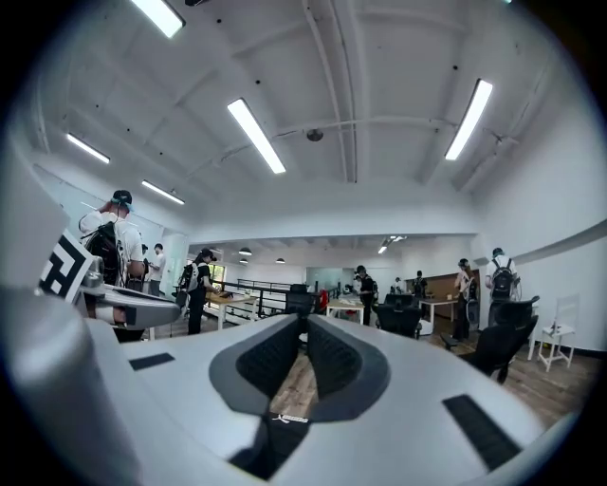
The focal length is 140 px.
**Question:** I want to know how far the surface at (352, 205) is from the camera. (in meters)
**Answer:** 2.89

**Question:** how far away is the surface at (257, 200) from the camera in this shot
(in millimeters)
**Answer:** 3611

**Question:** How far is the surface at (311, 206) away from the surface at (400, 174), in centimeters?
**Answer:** 213

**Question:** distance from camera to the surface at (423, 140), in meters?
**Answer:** 1.70

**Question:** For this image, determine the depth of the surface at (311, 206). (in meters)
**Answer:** 3.14

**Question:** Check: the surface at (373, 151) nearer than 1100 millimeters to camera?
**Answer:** no

